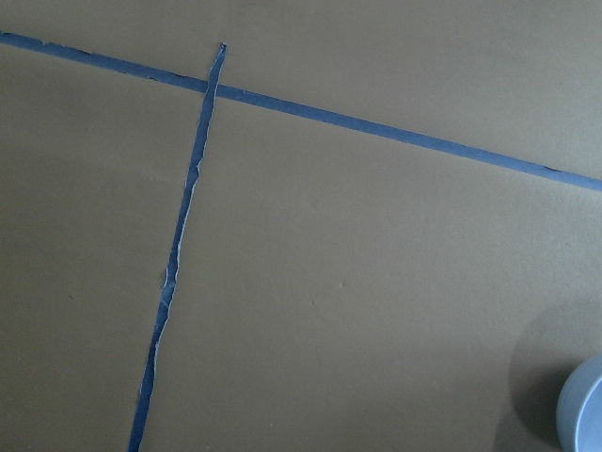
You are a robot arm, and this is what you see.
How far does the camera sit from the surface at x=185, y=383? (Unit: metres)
Somewhere near 0.363 metres.
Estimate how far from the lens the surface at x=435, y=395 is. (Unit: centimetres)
Roughly 38.4 centimetres.
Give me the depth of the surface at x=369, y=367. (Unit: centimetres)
Maybe 37.7 centimetres.
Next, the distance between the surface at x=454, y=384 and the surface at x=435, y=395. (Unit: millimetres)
19 millimetres
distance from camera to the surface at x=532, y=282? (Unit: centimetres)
Maybe 38.9 centimetres.
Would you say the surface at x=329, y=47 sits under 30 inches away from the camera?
yes
